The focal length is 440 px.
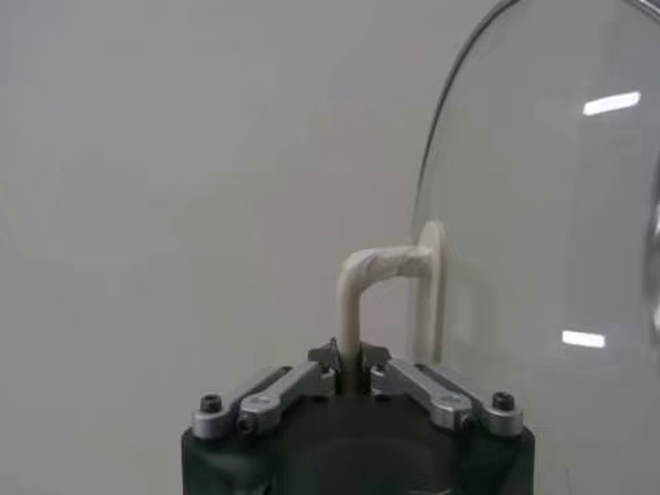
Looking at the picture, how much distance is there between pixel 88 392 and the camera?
0.504 meters

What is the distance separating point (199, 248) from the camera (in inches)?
19.63

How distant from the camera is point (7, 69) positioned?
0.517 meters

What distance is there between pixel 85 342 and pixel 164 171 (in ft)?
0.721

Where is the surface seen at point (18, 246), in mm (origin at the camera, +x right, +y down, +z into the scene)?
(-374, -1, 517)

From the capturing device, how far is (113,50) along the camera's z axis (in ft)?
1.662

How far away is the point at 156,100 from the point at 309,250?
0.822 ft

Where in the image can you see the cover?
(561, 241)

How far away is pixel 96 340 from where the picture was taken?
0.506 metres

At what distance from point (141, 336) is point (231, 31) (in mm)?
362

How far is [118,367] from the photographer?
503mm

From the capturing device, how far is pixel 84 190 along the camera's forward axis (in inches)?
20.26

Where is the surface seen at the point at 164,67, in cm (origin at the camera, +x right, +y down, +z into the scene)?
(-19.2, -20.7, 50.6)

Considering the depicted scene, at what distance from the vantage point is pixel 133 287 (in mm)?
506

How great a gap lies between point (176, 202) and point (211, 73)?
151mm
